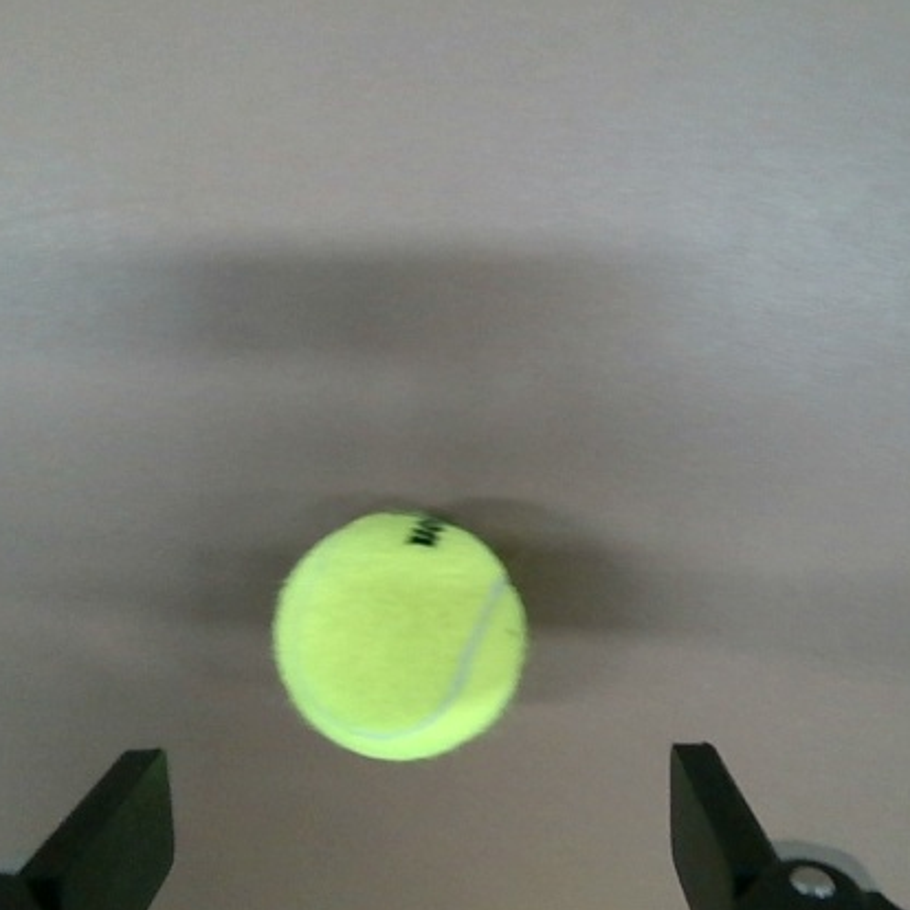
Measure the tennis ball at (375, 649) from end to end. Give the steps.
Actual span ≈ 6.6 cm
Opposite edges: (288, 693), (509, 582)
Span in the image = √((509 − 288)² + (693 − 582)²) = 247 px
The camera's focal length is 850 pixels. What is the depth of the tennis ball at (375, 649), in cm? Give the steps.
Depth = focal length × actual span / span in the image = 850 × 6.6 / 247 = 22.7 cm
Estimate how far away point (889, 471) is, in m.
0.246
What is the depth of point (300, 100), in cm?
24.8
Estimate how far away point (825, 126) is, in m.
0.231
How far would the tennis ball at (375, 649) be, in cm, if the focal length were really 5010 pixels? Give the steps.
Depth = focal length × actual span / span in the image = 5010 × 6.6 / 247 = 133.9 cm
